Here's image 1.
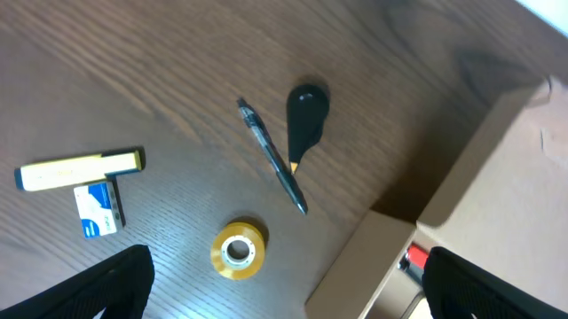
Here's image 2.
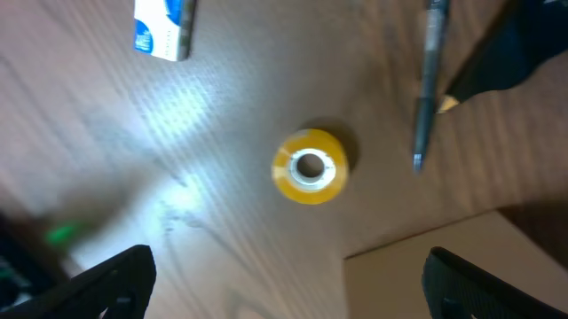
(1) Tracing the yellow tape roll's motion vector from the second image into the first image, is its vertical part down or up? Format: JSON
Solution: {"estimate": "down"}
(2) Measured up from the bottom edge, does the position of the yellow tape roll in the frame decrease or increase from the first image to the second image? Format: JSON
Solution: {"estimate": "increase"}
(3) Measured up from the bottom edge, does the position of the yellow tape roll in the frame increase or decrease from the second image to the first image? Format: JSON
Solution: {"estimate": "decrease"}
